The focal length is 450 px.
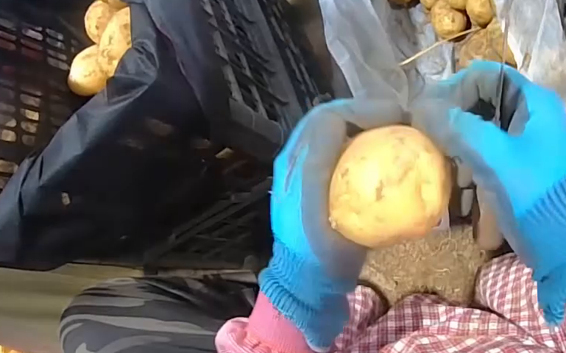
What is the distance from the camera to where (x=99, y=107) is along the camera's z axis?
0.323 m

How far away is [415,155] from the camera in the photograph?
237 millimetres

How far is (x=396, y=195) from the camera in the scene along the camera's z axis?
235mm

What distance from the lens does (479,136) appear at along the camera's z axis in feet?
0.736

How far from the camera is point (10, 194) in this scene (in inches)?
14.33

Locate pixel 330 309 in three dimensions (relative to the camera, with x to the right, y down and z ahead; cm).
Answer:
(3.3, 9.4, 31.2)

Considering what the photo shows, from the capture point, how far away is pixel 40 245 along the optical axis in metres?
0.431

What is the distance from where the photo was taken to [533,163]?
8.34 inches

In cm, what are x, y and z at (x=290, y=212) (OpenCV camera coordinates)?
(0.5, 2.3, 28.3)

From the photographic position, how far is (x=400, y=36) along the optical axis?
83.3 centimetres

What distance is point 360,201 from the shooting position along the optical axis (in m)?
0.246
